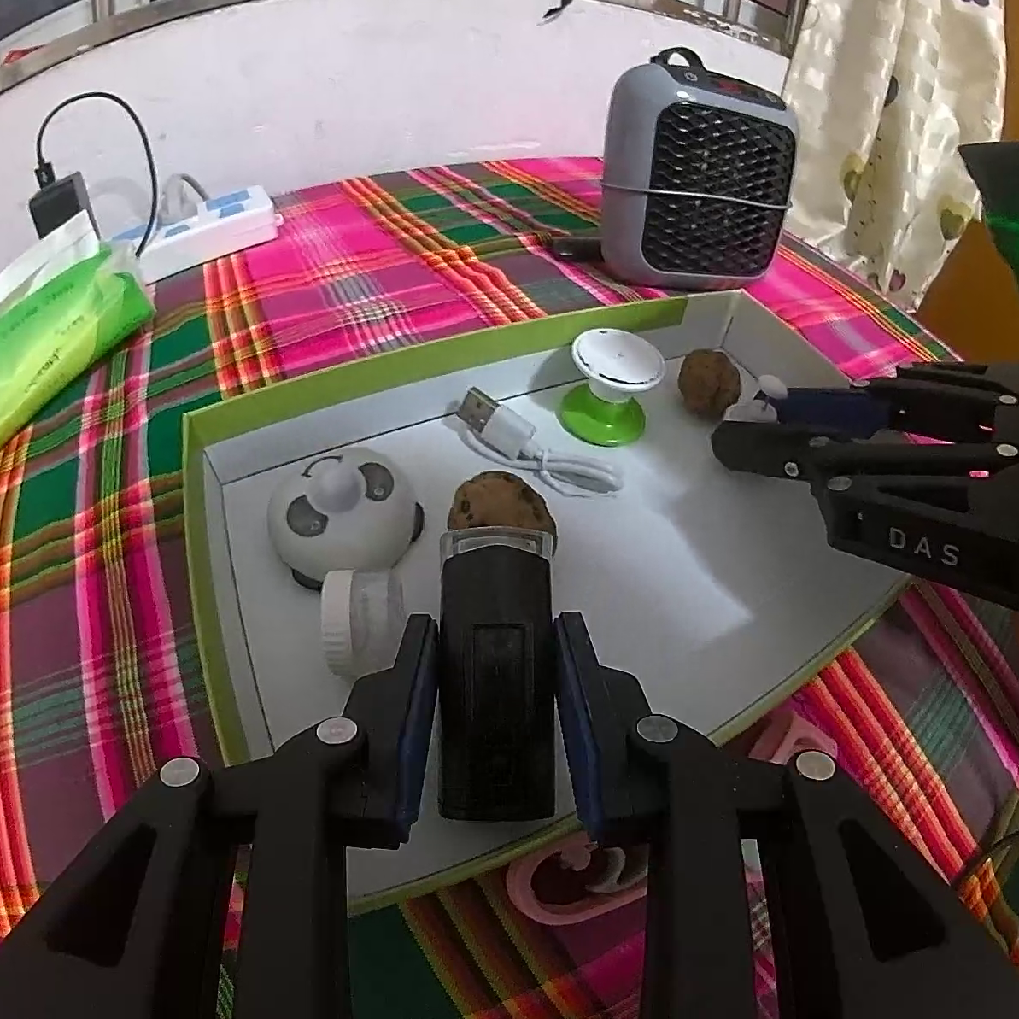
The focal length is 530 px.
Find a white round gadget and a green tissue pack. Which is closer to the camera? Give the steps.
White round gadget: pixel (348, 510), depth ~ 14.4 cm
Green tissue pack: pixel (73, 294), depth ~ 19.8 cm
Compare the depths: 14.4 < 19.8
Answer: white round gadget
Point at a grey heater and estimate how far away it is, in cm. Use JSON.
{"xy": [699, 148], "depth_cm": 20.8}
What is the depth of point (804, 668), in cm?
14.0
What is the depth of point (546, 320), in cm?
18.4
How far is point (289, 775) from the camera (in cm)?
6.4
